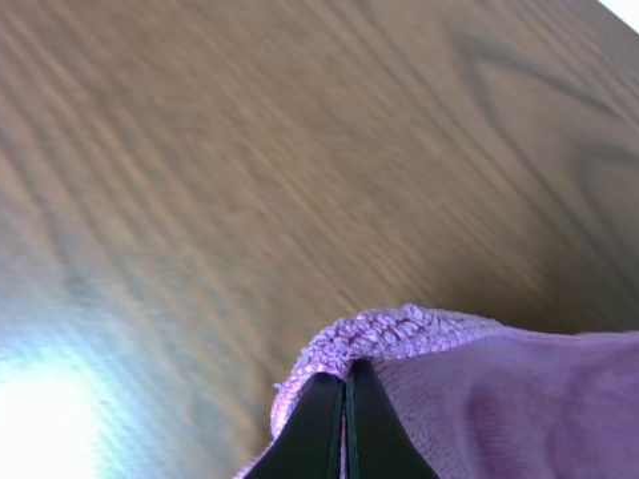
Can you tell if pixel [594, 57] is closer to the camera than pixel [91, 449]? no
Can you tell if pixel [99, 272] is closer to the camera than pixel [370, 81]? yes
What depth would a depth sensor at the camera report for pixel [598, 343] in millimetres? around 203mm
depth from camera for pixel [326, 212]
In millimetres, please. around 219mm
what depth is pixel [47, 218] at
In millimetres, please. around 210mm
Estimate the real-world distance between pixel [47, 218] and pixel [91, 449]. In millimetres, please. around 106mm
Work out how far pixel [370, 81] is from pixel [594, 57]. In millimetres, please. around 144mm
